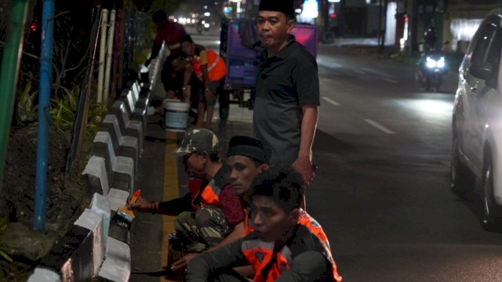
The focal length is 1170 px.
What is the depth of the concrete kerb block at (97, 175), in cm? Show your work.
Edges: (94, 155), (102, 195)
Physical span ≈ 30.6 cm
Apparent span = √((102 − 94)² + (195 − 155)²) = 41 px
Distance from the camera = focal length × physical span / apparent span = 1170 × 30.6 / 41 = 873.2 cm
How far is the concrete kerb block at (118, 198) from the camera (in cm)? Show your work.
Edges: (107, 195), (129, 195)
Physical span ≈ 17.5 cm
Apparent span = 129 − 107 = 22 px
Distance from the camera = focal length × physical span / apparent span = 1170 × 17.5 / 22 = 930.7 cm
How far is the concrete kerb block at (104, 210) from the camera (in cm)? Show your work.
Edges: (95, 192), (105, 246)
Physical span ≈ 35.5 cm
Apparent span = √((105 − 95)² + (246 − 192)²) = 55 px
Distance from the camera = focal length × physical span / apparent span = 1170 × 35.5 / 55 = 755.2 cm
